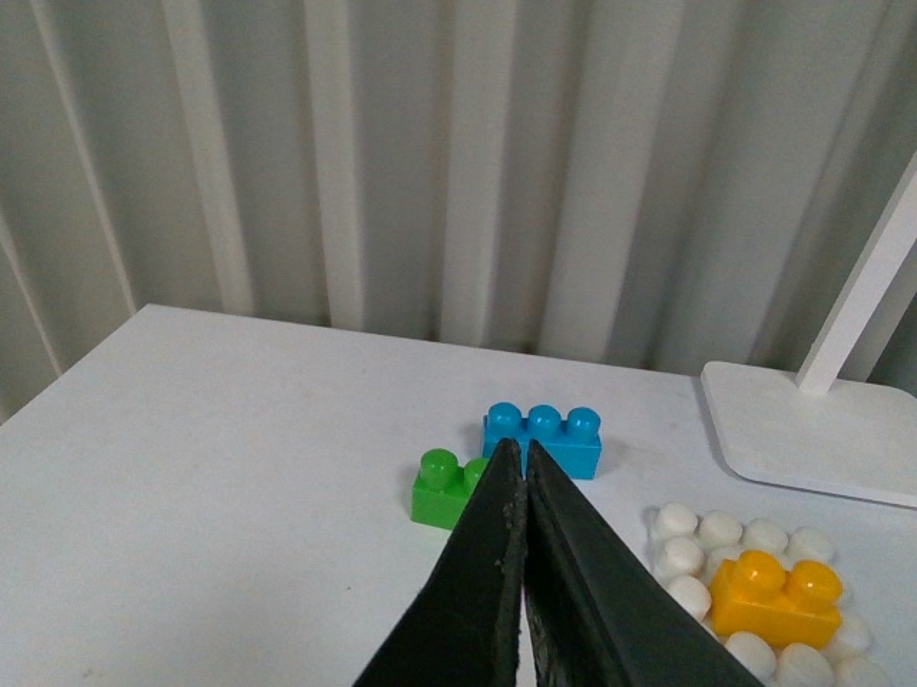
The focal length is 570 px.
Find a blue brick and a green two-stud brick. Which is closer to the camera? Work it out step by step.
Blue brick: at (570, 440), depth ~ 46.7 cm
Green two-stud brick: at (444, 485), depth ~ 41.0 cm
Depths: 41.0 < 46.7
Answer: green two-stud brick
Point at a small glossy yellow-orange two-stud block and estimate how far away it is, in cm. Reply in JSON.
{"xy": [784, 607], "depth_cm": 33.8}
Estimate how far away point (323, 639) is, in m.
0.359
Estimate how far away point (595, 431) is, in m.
0.461
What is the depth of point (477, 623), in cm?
6.0
